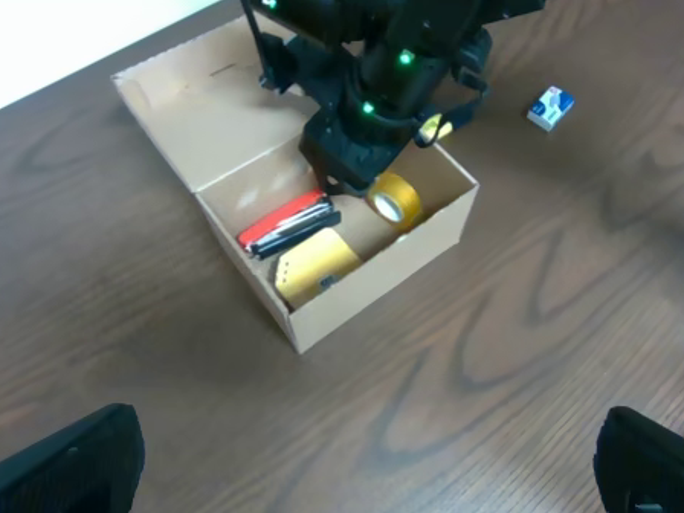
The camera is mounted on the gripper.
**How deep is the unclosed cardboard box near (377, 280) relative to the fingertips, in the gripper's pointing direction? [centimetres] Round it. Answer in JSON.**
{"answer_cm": 30}

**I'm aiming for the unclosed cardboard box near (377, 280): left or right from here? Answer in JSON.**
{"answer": "right"}

